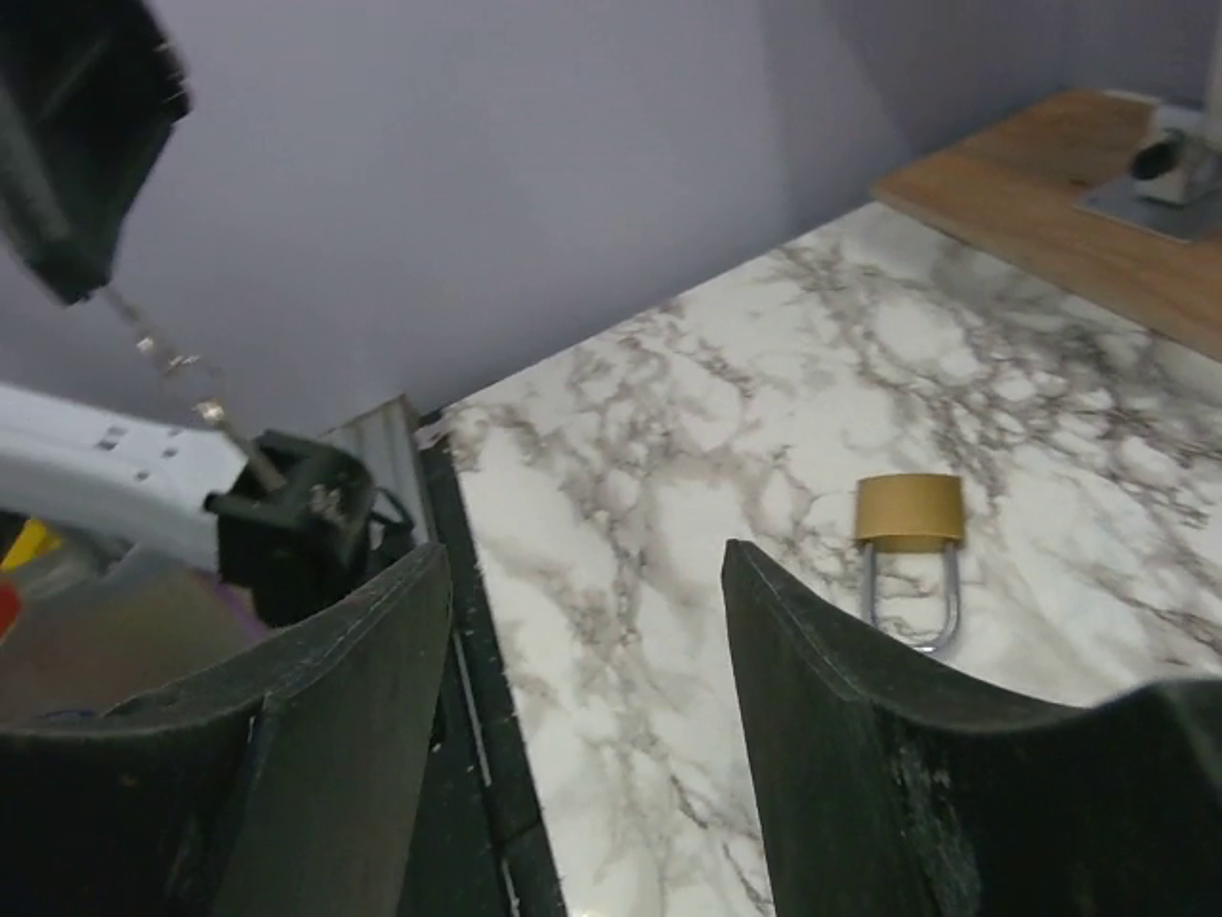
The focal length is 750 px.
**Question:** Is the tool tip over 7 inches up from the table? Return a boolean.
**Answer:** True.

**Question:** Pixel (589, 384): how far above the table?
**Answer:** 0.0 inches.

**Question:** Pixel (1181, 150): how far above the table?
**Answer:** 2.3 inches.

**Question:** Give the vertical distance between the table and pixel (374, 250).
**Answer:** 5.4 inches.

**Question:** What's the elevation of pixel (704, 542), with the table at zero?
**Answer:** 0.0 inches.

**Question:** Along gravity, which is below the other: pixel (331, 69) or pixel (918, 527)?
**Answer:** Pixel (918, 527).

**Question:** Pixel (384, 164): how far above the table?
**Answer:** 7.7 inches.

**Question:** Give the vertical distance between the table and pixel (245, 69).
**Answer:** 11.6 inches.

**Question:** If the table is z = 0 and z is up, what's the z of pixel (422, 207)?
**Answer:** 6.0 inches.

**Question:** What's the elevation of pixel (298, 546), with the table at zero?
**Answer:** 4.7 inches.

